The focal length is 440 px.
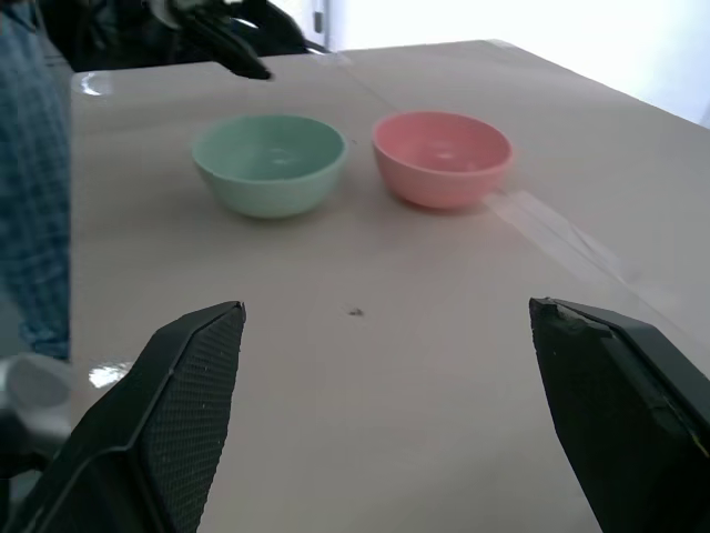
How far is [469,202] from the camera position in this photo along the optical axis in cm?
39.4

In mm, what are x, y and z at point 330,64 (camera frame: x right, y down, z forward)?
(-32, -342, 735)

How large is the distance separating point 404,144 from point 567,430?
39.6 cm

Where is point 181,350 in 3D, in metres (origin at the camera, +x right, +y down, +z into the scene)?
(-0.027, 0.014, 0.071)

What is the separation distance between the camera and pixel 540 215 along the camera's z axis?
42.4 cm

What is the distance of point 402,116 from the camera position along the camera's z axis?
0.439 meters

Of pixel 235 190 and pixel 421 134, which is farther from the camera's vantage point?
pixel 421 134

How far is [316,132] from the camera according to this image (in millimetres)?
401

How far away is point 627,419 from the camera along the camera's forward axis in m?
0.065

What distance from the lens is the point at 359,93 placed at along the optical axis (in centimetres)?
63.4

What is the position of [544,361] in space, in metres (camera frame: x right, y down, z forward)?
(0.042, 0.020, 0.093)

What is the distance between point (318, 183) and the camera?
13.68 inches

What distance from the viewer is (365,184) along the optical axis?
0.444m

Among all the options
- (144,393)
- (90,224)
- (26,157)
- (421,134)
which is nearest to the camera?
(144,393)

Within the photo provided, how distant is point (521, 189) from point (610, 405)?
429mm

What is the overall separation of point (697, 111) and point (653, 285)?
603mm

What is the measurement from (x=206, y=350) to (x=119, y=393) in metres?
0.017

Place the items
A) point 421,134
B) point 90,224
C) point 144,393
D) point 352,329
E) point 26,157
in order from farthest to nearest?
point 26,157
point 421,134
point 90,224
point 352,329
point 144,393

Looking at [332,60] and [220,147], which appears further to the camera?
[332,60]

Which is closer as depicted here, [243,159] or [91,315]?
[91,315]

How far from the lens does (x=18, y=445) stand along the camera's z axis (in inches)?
13.52

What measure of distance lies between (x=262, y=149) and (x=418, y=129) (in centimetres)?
16.2

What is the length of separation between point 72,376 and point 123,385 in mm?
247
